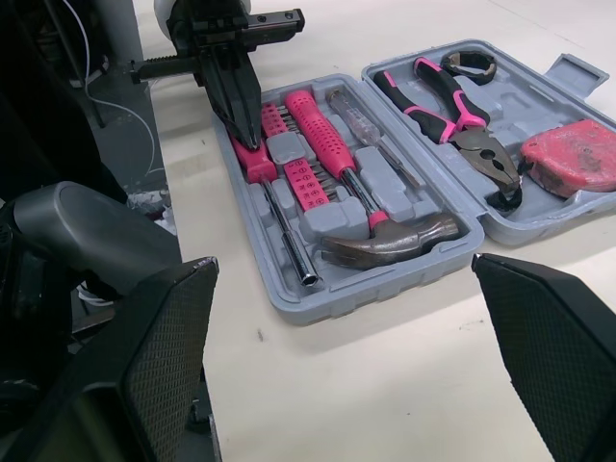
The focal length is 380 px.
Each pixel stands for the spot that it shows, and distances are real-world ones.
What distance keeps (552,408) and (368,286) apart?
0.394 ft

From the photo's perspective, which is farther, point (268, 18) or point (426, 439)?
point (268, 18)

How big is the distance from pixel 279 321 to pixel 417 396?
0.242 feet

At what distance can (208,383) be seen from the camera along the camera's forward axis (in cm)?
17.9

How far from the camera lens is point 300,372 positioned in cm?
17.8

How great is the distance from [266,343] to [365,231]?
82 mm

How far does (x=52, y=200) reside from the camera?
1.196 feet

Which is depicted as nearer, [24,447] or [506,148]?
[24,447]

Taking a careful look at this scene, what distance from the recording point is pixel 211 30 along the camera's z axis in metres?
0.24

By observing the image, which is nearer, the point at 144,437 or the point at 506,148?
the point at 144,437

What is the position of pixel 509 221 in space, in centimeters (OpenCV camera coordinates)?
(10.9, -0.5, 20.6)

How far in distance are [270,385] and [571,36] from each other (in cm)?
43.2

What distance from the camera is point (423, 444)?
154mm

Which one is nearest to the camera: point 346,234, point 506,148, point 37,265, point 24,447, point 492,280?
point 24,447

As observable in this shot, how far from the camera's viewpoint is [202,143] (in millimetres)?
302

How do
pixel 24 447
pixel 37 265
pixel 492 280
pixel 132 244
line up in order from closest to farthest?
pixel 24 447 < pixel 492 280 < pixel 37 265 < pixel 132 244

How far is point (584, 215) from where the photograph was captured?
222 mm

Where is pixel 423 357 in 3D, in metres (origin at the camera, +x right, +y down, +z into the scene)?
(0.054, 0.059, 0.178)

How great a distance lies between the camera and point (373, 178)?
0.24m

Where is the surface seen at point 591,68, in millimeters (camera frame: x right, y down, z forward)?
(197, -113, 263)

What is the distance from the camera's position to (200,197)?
262 mm

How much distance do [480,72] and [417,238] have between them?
0.634ft

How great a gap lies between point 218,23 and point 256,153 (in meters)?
0.09
